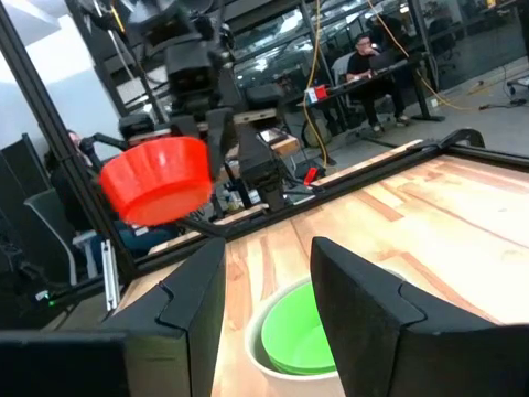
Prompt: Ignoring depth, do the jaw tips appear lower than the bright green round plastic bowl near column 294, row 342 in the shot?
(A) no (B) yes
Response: (A)

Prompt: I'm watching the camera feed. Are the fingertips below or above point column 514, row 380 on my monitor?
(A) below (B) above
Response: (B)

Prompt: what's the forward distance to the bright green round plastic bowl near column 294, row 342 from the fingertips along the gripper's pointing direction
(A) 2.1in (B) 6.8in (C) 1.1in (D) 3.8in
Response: (B)

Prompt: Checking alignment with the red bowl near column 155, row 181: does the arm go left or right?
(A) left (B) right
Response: (A)

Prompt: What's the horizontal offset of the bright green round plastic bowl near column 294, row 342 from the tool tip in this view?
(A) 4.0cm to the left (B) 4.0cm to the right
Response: (B)

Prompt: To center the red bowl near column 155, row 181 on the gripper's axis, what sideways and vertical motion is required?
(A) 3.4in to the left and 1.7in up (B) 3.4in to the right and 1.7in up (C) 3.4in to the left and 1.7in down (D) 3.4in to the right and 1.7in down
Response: (C)

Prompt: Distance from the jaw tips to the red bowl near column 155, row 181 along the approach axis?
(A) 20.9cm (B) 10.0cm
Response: (A)

